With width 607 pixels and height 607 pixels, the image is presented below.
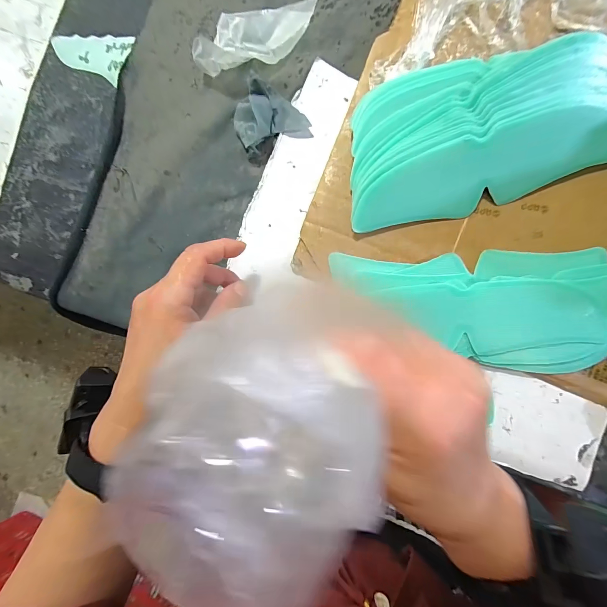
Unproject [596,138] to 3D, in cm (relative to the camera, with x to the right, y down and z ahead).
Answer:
(24.7, -13.9, 24.4)

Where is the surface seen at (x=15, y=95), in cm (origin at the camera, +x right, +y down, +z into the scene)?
(-29.5, -21.2, 29.4)

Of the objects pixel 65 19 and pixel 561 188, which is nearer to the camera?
pixel 561 188

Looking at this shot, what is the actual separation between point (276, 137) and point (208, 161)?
0.073m

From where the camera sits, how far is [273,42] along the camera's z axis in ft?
0.934

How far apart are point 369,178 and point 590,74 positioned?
190mm

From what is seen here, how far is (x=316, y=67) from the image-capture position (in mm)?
283

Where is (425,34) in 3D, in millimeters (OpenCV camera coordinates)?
(107, -236, 253)

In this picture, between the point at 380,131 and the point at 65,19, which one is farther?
the point at 65,19

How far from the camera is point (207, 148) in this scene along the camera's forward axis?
28.9 cm

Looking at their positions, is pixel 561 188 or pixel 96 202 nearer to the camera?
pixel 561 188

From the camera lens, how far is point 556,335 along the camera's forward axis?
0.830 ft

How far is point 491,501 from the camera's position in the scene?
0.151m

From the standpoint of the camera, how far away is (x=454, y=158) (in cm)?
24.4

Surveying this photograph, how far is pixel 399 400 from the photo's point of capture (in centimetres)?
11.5

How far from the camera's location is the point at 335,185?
0.899 feet

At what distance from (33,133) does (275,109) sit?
0.248 m

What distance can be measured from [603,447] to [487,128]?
0.304 metres

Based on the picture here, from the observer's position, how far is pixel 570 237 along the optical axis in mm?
263

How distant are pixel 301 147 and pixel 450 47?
0.158 meters

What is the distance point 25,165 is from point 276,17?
0.956 ft
